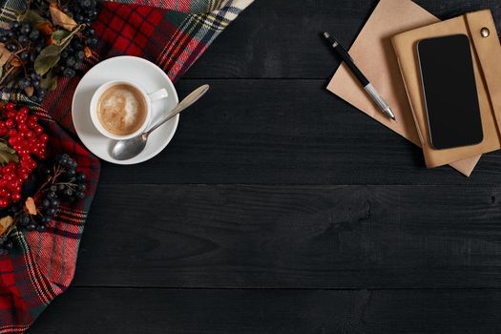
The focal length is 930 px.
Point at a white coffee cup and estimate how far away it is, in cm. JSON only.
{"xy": [144, 95], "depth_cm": 118.4}
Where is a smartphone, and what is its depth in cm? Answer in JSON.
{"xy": [449, 92], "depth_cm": 122.3}
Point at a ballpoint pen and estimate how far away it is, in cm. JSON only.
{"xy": [360, 76], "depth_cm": 122.5}
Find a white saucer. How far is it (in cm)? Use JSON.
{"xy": [142, 79], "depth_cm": 120.5}
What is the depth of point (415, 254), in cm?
124.7
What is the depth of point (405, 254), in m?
1.247
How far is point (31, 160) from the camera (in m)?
1.170
